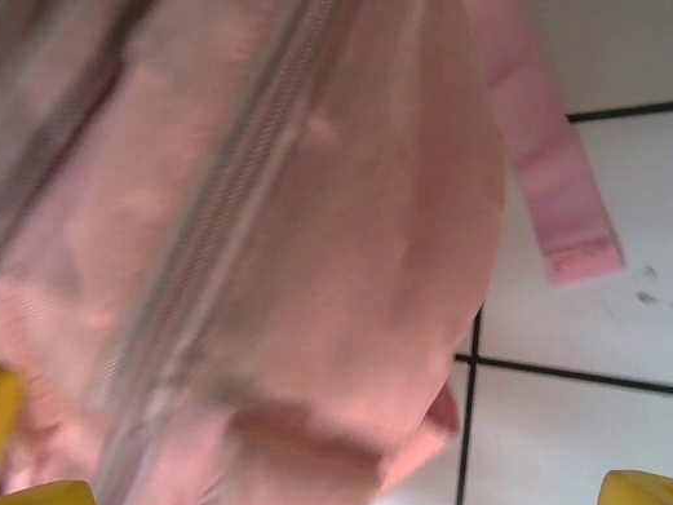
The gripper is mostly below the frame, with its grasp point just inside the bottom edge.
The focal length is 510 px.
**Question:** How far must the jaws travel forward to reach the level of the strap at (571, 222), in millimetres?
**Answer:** 127 millimetres.

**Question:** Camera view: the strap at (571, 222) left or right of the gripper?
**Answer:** Right.

